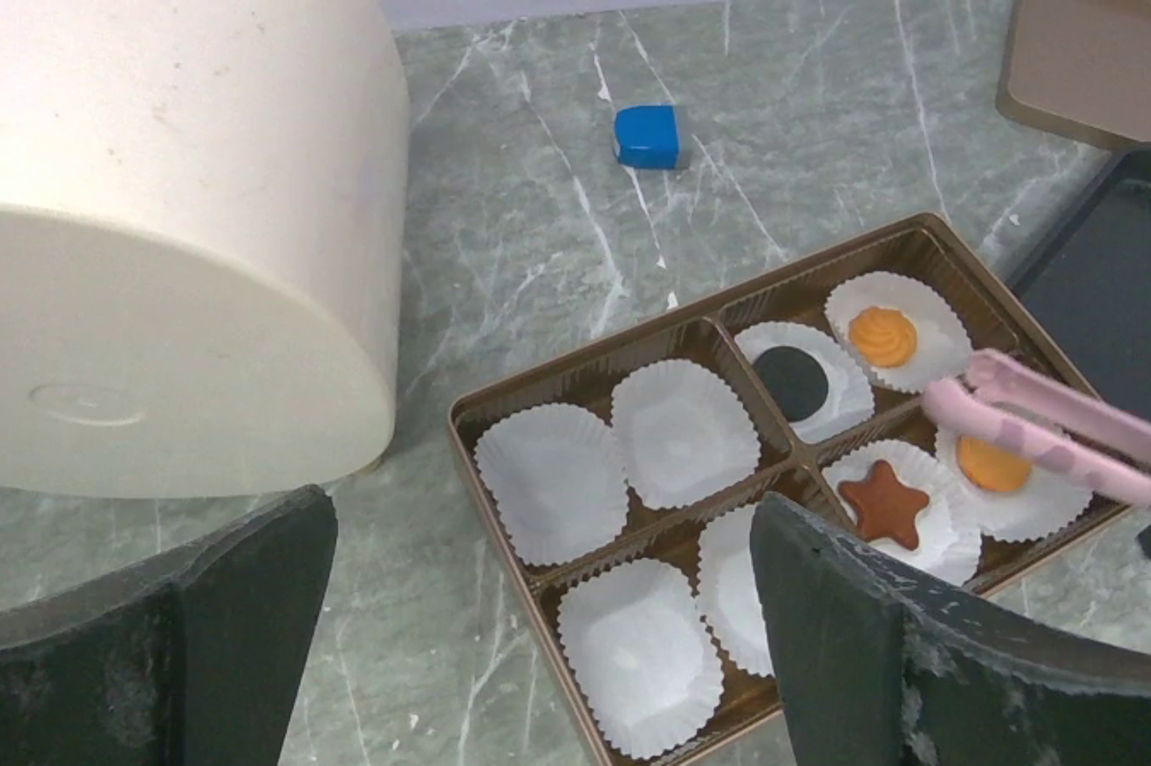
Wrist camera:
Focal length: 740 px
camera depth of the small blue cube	0.500 metres
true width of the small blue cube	0.044 metres
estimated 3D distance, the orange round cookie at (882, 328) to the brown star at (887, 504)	0.113 metres
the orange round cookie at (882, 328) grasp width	0.041 metres
